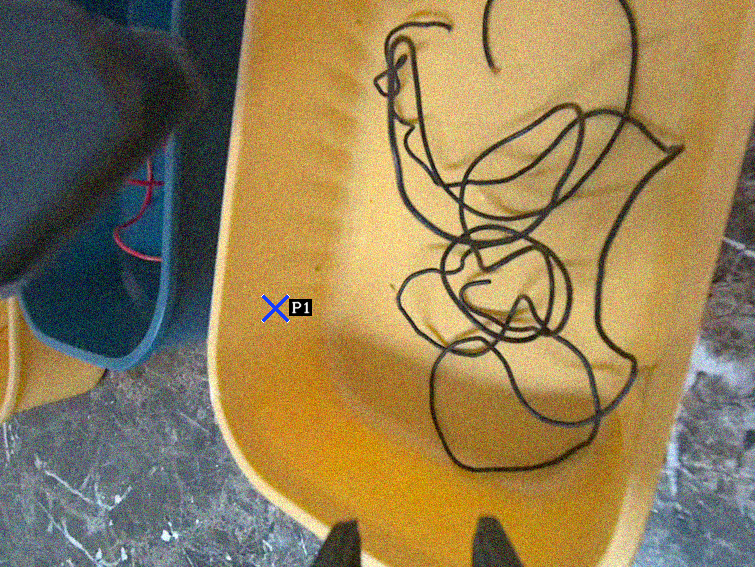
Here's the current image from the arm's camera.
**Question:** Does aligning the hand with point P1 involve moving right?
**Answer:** no

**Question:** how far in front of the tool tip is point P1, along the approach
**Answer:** Looking down the gripper's axis, the fingertips are behind point P1 by 107 millimetres.

